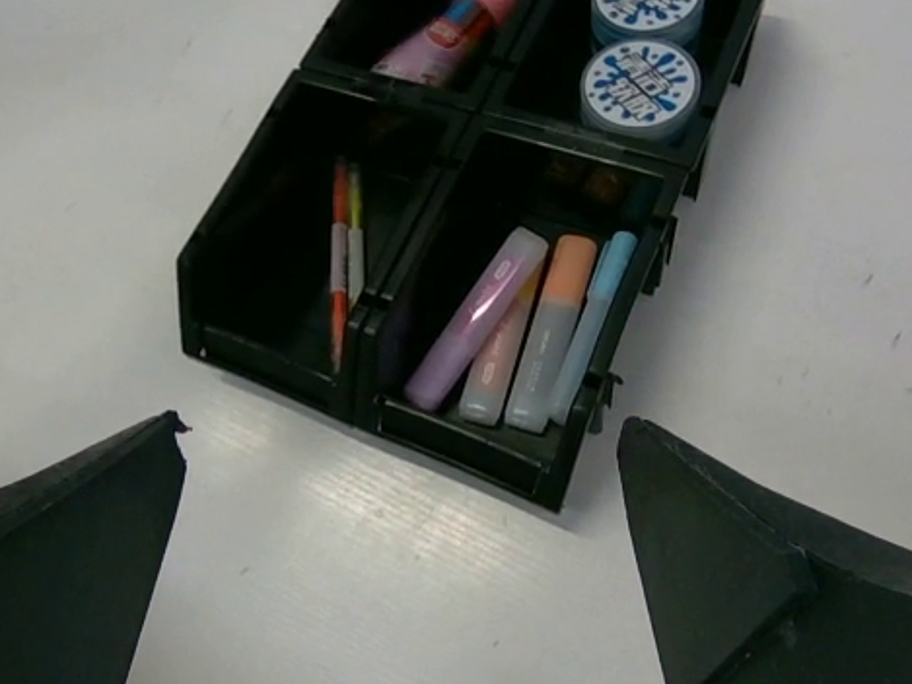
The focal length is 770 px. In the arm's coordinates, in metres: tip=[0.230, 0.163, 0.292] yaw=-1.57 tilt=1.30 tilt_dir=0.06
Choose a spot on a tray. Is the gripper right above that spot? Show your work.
Tray: at (265, 354)
Spot straight below the gripper: (536, 591)
Offset right in the image ≈ -0.139 m
Offset up in the image ≈ 0.124 m
Image right, in the arm's axes = (cos(yaw), sin(yaw)) = (cos(-1.57), sin(-1.57)) = (0.001, -1.000)
Image up, in the arm's axes = (-sin(yaw), cos(yaw)) = (1.000, 0.001)
Move = offset right × image right + offset up × image up = -0.139 × (0.001, -1.000) + 0.124 × (1.000, 0.001) = (0.124, 0.139) m
New position = tip + move = (0.230, 0.163) + (0.124, 0.139) = (0.354, 0.302) m
Distance to move = √(0.124² + 0.139²) = 0.186 m
Lined up (within 0.02 m)? 0.186 ≥ 0.02, so no
